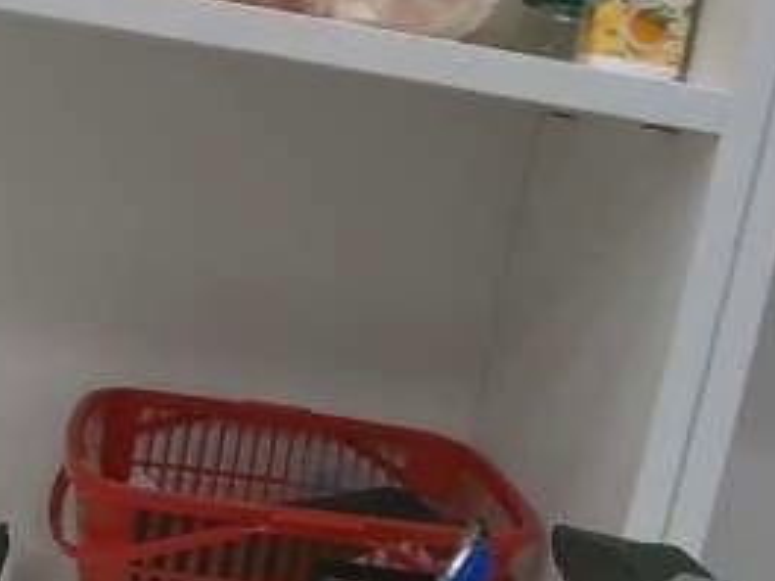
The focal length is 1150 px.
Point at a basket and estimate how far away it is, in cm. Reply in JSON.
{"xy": [192, 532], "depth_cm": 56.1}
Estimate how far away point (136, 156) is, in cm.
70.8
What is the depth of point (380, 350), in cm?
74.0
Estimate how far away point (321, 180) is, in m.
0.718
